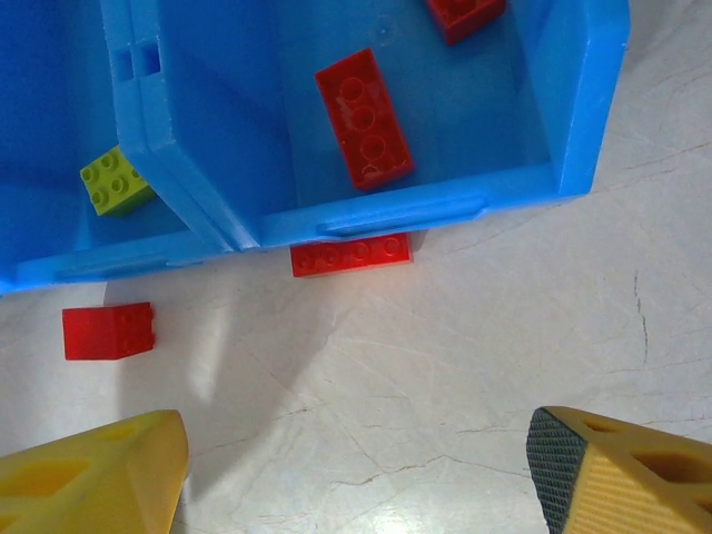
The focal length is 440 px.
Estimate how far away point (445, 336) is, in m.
0.237
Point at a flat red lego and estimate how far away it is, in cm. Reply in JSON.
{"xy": [350, 254], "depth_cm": 22.7}
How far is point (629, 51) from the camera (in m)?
0.213
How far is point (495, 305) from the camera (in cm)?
23.1
